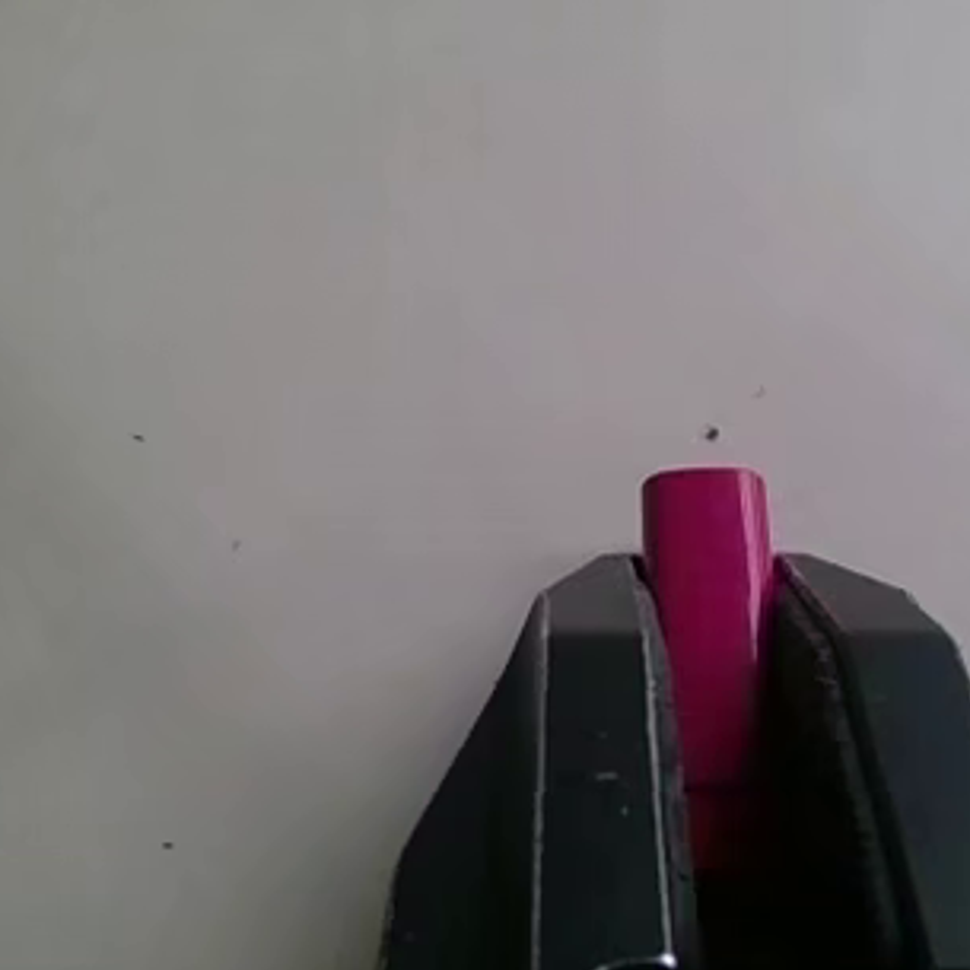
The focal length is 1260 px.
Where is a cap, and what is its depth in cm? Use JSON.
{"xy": [713, 554], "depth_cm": 9.1}
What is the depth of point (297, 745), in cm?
10.6
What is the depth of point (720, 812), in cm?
8.4
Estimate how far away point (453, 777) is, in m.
0.073
